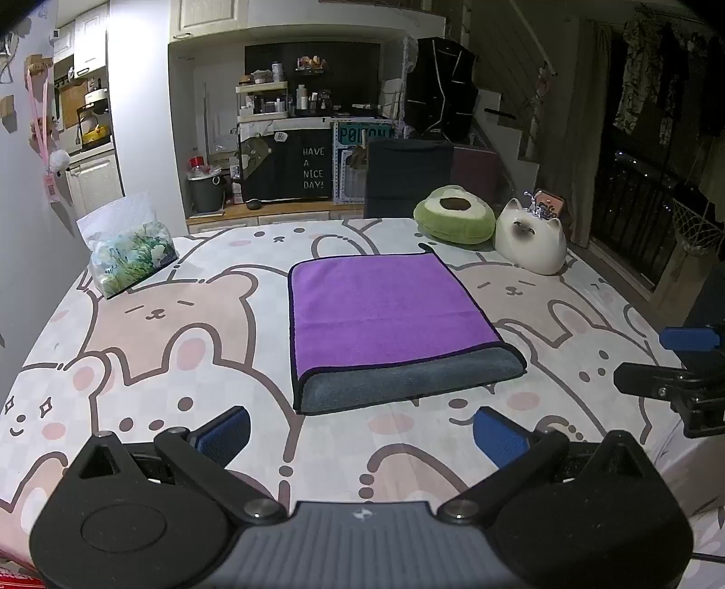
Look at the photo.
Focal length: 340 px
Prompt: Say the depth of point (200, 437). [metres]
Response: Roughly 0.096 metres from the viewpoint.

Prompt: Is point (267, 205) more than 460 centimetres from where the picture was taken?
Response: No

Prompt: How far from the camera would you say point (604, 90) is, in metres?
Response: The depth is 1.733 metres.

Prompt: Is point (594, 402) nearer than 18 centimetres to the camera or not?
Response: No

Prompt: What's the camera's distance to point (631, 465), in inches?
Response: Close to 2.5 inches.

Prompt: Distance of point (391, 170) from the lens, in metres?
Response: That's 1.255 metres.

